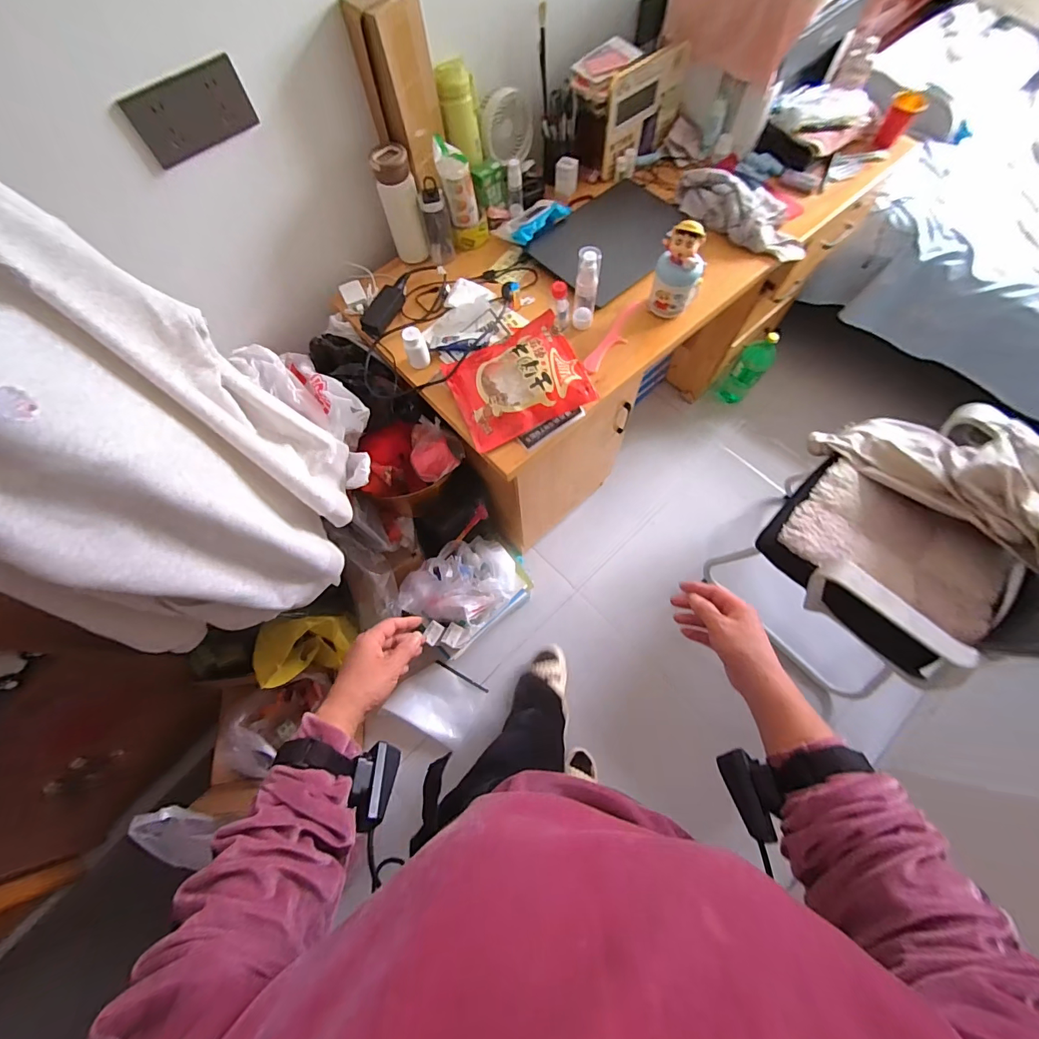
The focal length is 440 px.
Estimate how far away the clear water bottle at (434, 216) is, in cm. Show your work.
Edge pixels: (426, 177), (446, 264)
Actual size ≈ 18.7 cm
Size in pixels = √((446 − 426)² + (264 − 177)²) = 89 px
Distance from the camera = focal length × actual size / size in pixels = 440 × 18.7 / 89 = 92.4 cm
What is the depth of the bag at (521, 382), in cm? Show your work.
Edge pixels: (459, 411), (575, 353)
Actual size ≈ 24.4 cm
Size in pixels = √((575 − 459)² + (411 − 353)²) = 130 px
Distance from the camera = focal length × actual size / size in pixels = 440 × 24.4 / 130 = 82.6 cm
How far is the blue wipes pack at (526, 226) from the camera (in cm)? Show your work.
Edge pixels: (492, 233), (570, 208)
Actual size ≈ 18.4 cm
Size in pixels = √((570 − 492)² + (233 − 208)²) = 82 px
Distance from the camera = focal length × actual size / size in pixels = 440 × 18.4 / 82 = 98.7 cm
